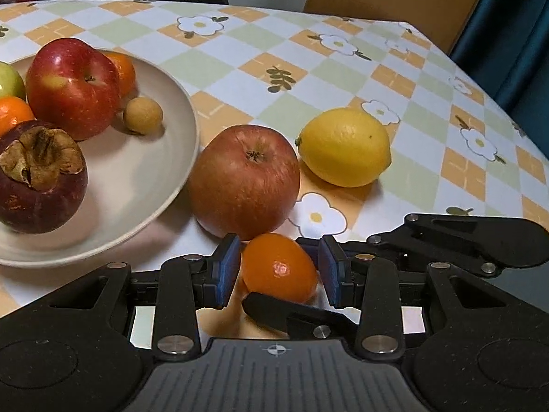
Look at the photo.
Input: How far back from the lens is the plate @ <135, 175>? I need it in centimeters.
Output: The camera is 20.6 centimeters from the plate @ <135, 175>.
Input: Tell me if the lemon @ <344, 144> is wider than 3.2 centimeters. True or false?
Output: True.
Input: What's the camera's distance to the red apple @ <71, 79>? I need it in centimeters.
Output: Looks like 17.1 centimeters.
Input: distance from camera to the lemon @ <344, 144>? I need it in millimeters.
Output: 219 millimeters from the camera.
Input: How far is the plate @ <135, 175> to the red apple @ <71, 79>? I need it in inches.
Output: About 2.9 inches.
